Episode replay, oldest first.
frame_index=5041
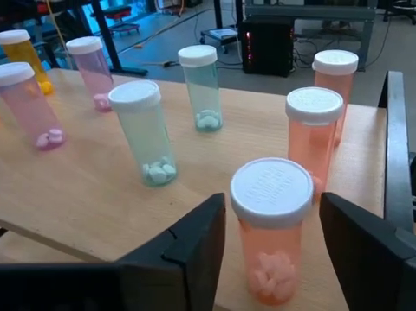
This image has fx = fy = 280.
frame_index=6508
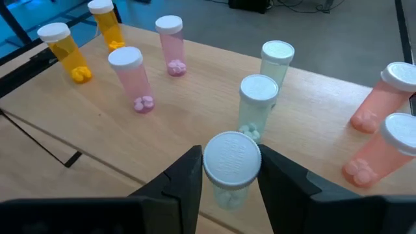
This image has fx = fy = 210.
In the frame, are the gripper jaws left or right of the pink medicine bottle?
right
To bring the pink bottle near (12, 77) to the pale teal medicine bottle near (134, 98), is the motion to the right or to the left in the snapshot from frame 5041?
right
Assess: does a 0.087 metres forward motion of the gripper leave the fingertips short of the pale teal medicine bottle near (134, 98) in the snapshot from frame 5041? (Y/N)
N
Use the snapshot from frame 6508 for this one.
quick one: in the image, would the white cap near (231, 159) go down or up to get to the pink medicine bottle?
up
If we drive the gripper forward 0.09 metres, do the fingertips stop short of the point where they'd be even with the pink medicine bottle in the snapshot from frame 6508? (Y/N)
Y
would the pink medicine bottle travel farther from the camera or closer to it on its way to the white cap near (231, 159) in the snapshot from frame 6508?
closer
